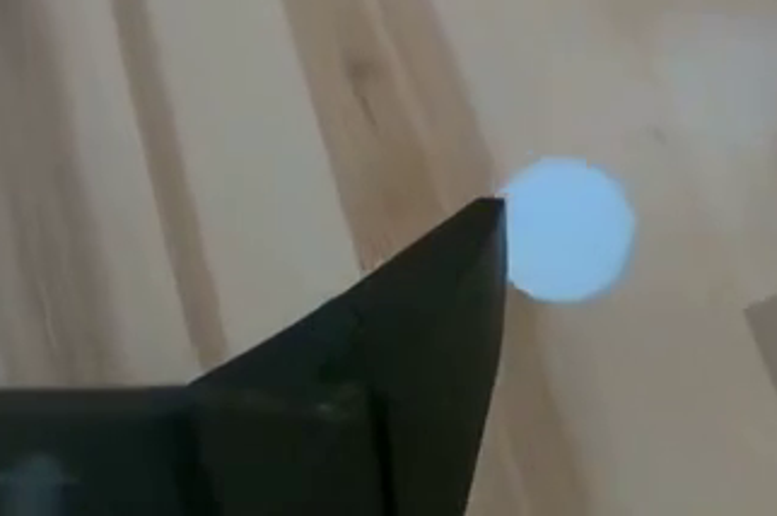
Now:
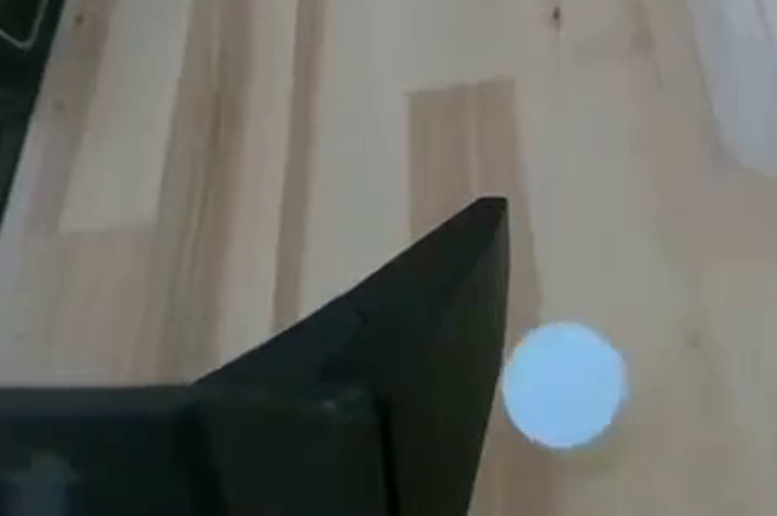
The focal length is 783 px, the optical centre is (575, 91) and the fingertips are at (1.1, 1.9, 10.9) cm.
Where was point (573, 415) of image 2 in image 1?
[581, 265]
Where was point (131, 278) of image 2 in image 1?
out of view
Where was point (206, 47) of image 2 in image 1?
out of view
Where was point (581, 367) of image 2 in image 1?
[579, 207]
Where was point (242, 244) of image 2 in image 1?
[87, 120]
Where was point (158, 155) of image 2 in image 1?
out of view
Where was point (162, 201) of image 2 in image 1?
out of view
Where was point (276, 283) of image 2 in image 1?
[148, 157]
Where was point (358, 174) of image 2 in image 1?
[216, 13]
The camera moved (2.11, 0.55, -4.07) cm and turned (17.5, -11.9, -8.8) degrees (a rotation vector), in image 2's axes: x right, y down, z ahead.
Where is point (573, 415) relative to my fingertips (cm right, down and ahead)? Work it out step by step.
Same point in image 1: (581, 265)
Lens distortion: small
Without the rotation = (581, 265) rotated by (-17.5, 11.9, 8.8) degrees = (707, 563)
Shift in y = 563 − 415 = 148 px
Pixels from centre = 563 − 91 = 472 px
Depth = (focal length × move down − pixels from centre × move ahead) / shift = (783 × 0.55 − 472 × (-4.07)) / 148 = (430.65 − (-1921.04)) / 148 = 2351.69 / 148 = 15.9 cm
Right of the camera = (x − centre x) × depth / focal length = (573 − 575) × 15.9 / 783 = 0.0 cm
Down from the camera = (y − centre y) × depth / focal length = (415 − 91) × 15.9 / 783 = 6.6 cm
From the fingertips = (right, down, depth) − fingertips = (0.0, 6.6, 15.9) − (1.1, 1.9, 10.9) = (-1.1, 4.7, 5.0) cm
Between the fingers? no
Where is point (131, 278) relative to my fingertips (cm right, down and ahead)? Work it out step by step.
Same point in image 1: out of view, so can't triangulate
Estimated depth ≈ 25.0 cm
Right of the camera = (x − centre x) × depth / focal length = (131 − 575) × 25.0 / 783 = -14.2 cm
Down from the camera = (y − centre y) × depth / focal length = (278 − 91) × 25.0 / 783 = 6.0 cm
From the fingertips = (right, down, depth) − fingertips = (-14.2, 6.0, 25.0) − (1.1, 1.9, 10.9) = (-15.3, 4.1, 14.1) cm
Between the fingers? no
